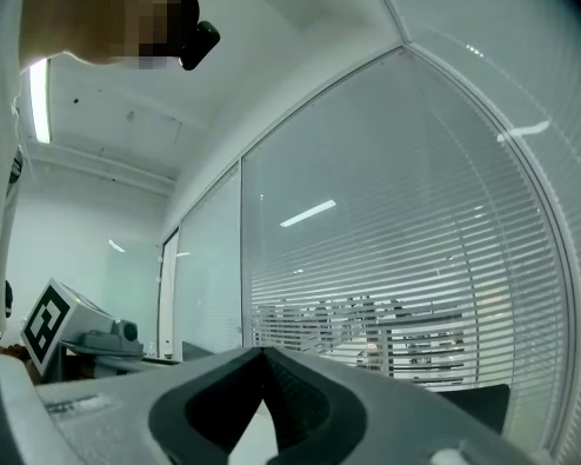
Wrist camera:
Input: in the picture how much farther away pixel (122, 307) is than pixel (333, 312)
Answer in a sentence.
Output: It's 0.996 meters farther away.
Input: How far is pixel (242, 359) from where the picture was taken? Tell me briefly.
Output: Roughly 0.081 meters.
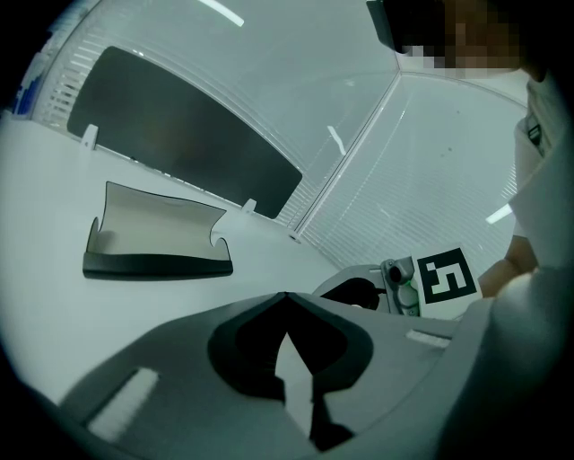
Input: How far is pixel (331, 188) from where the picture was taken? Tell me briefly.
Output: Roughly 0.708 meters.
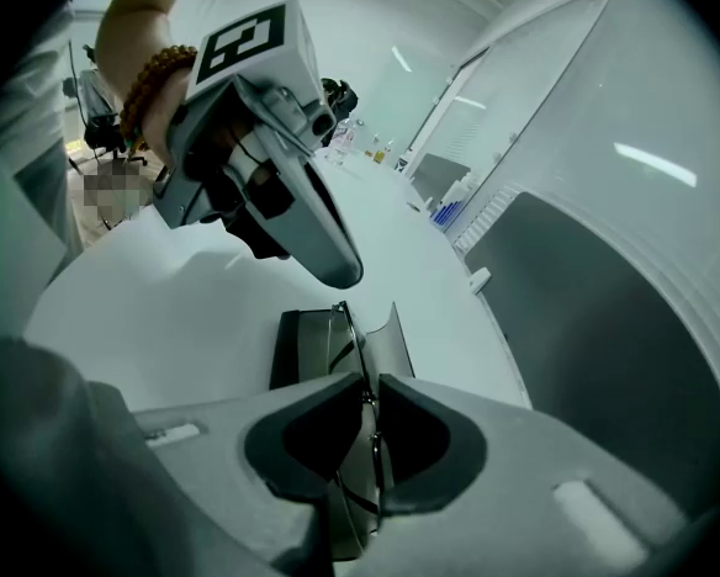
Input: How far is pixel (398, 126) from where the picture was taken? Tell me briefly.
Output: Roughly 1.758 meters.
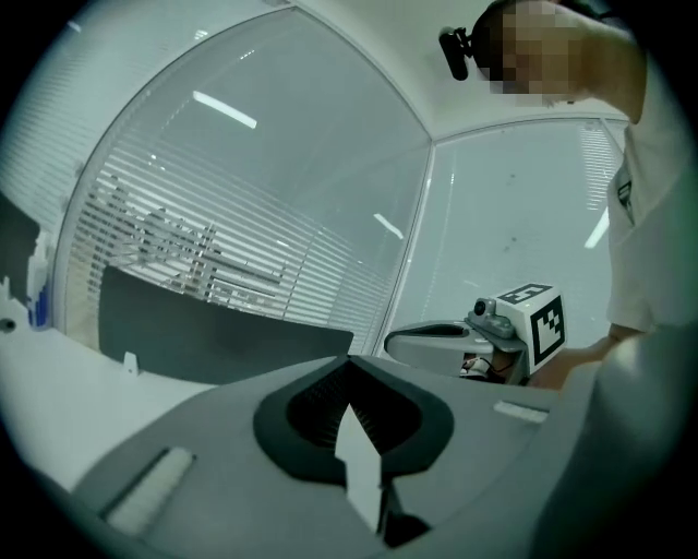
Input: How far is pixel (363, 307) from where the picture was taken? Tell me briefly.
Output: Roughly 0.712 meters.
